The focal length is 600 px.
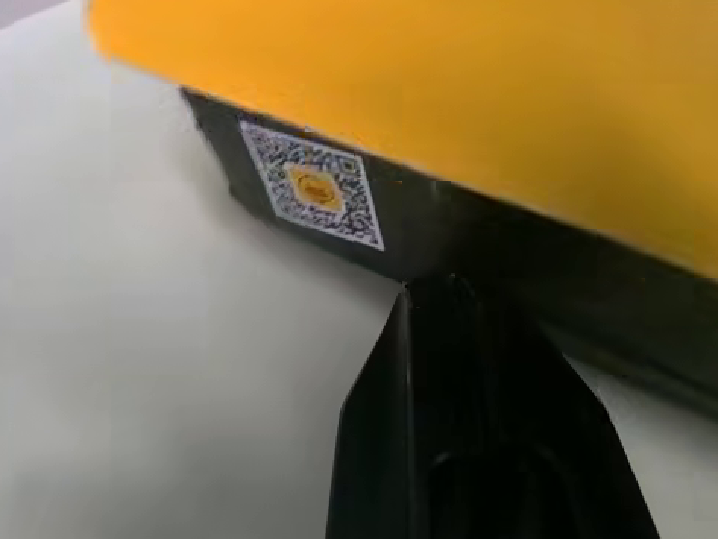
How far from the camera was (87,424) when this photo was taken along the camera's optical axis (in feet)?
0.33

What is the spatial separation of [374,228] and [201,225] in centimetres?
3.8

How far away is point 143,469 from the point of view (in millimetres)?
93

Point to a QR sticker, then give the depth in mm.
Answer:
[310,182], 95 mm

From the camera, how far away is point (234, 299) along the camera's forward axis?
105 millimetres

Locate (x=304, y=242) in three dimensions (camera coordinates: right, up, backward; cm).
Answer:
(-0.9, 0.5, -10.7)

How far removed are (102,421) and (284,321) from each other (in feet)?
0.11

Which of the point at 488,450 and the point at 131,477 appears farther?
the point at 131,477

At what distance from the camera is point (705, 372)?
7.8 cm

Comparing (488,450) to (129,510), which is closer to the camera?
(488,450)

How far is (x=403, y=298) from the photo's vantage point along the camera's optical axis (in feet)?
0.26

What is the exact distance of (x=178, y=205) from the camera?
0.394 ft

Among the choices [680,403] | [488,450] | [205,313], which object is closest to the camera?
[488,450]

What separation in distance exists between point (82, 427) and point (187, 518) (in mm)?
25

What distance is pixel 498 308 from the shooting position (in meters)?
0.07

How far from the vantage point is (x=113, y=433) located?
0.319ft

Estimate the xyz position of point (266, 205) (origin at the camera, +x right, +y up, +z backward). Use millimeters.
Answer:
(-16, 11, -108)

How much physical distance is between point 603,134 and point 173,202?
8.4 centimetres
